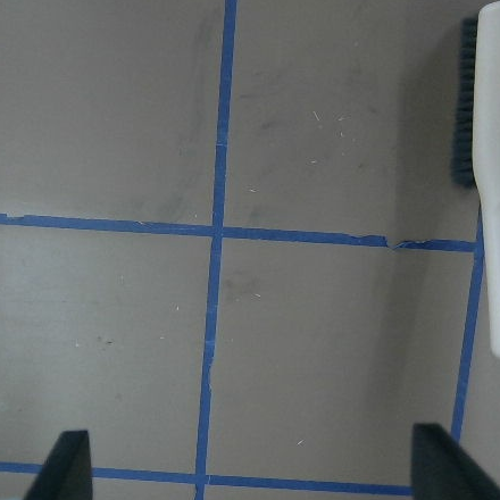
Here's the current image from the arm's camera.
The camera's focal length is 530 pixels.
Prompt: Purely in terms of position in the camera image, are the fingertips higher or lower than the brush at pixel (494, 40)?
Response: Lower

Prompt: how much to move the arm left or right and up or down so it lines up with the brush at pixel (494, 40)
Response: Right 8.0 inches, then up 7.5 inches

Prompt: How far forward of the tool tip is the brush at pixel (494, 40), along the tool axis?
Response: 10.3 inches

